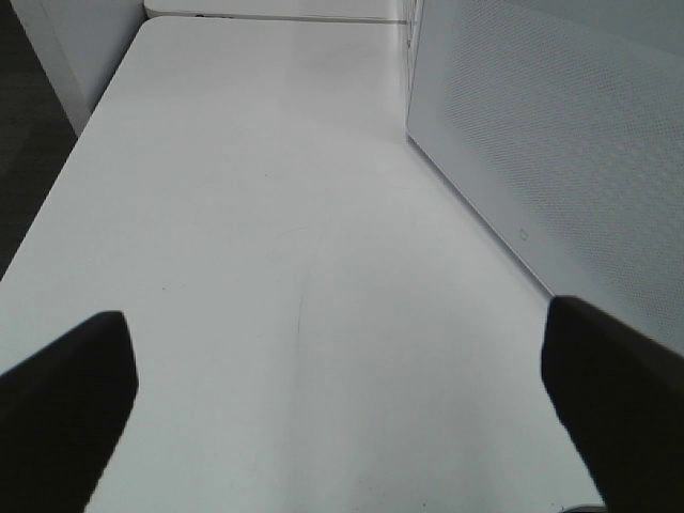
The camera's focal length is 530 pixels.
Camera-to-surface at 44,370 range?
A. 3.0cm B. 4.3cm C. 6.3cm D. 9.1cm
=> D.
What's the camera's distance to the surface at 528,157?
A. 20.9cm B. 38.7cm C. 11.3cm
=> B.
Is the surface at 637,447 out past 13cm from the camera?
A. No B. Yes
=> A.
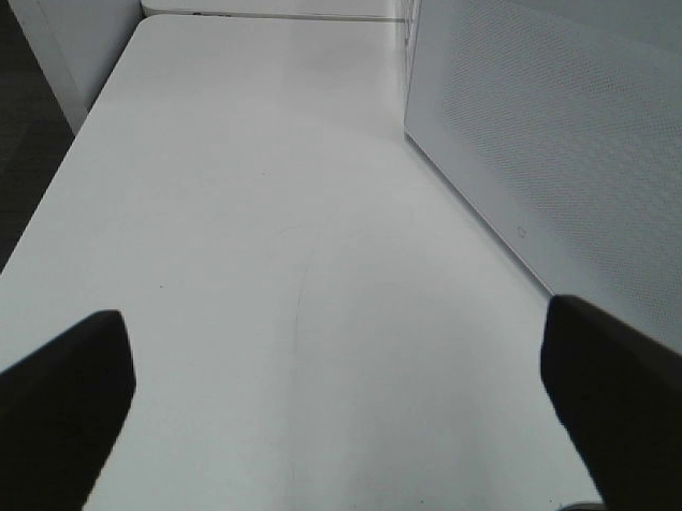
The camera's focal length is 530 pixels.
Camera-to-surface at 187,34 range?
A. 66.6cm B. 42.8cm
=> A.
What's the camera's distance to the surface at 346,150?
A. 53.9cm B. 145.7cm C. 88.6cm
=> A.
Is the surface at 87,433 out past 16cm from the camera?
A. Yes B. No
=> B.
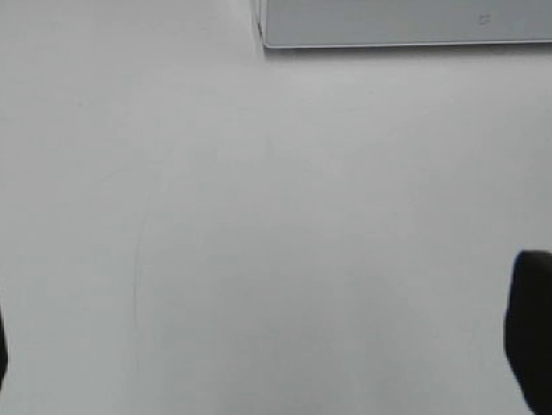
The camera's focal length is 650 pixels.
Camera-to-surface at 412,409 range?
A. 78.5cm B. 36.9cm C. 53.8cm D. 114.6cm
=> B.
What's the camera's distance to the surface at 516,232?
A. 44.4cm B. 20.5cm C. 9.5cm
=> A.
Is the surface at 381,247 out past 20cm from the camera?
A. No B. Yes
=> B.
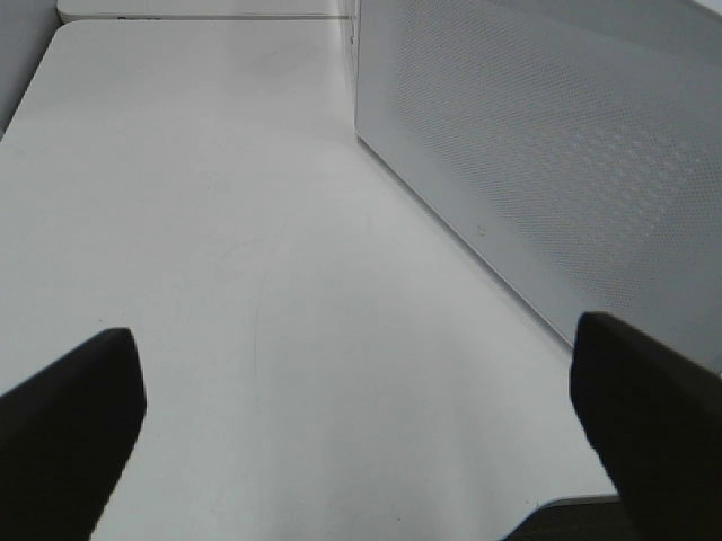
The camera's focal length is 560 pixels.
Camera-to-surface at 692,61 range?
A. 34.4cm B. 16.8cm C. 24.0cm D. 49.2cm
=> C.
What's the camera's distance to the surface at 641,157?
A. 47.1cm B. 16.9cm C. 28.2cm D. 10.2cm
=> C.
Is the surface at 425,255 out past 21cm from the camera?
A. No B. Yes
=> B.
